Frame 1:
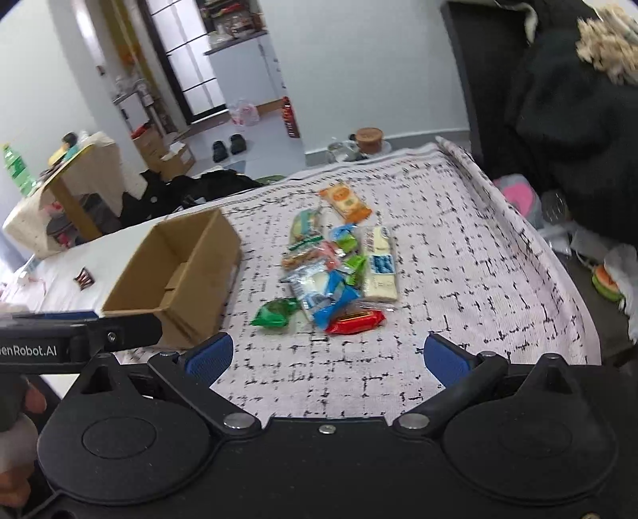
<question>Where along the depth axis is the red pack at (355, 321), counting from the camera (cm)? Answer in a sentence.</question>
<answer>From the viewpoint of this photo, the red pack at (355, 321) is 31.9 cm away.</answer>
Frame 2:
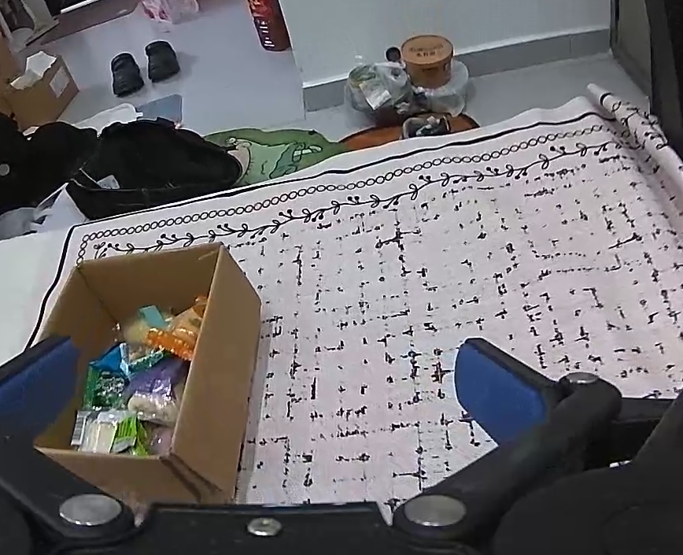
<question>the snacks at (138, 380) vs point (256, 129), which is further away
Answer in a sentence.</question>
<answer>Of the snacks at (138, 380) and point (256, 129), the one farther from the camera is point (256, 129).</answer>
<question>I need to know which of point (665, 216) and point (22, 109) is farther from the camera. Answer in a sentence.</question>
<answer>Of point (665, 216) and point (22, 109), the one farther from the camera is point (22, 109).</answer>
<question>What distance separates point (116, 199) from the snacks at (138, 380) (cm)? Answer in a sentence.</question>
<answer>As the crow flies, point (116, 199) to the snacks at (138, 380) is 79.8 cm.</answer>
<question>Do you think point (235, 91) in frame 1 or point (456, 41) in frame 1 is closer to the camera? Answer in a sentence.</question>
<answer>Point (235, 91) in frame 1 and point (456, 41) in frame 1 differ in depth, and the closer of them is point (456, 41) in frame 1.</answer>
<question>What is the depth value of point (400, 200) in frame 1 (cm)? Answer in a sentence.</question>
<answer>In camera coordinates, point (400, 200) in frame 1 has a depth of 45.5 cm.</answer>
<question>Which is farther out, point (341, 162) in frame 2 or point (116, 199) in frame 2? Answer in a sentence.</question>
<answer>Comparing how far point (341, 162) in frame 2 and point (116, 199) in frame 2 are from the camera, the farther is point (116, 199) in frame 2.</answer>
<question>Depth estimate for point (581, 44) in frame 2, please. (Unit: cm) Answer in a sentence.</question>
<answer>Point (581, 44) in frame 2 is at a depth of 142.0 cm.</answer>
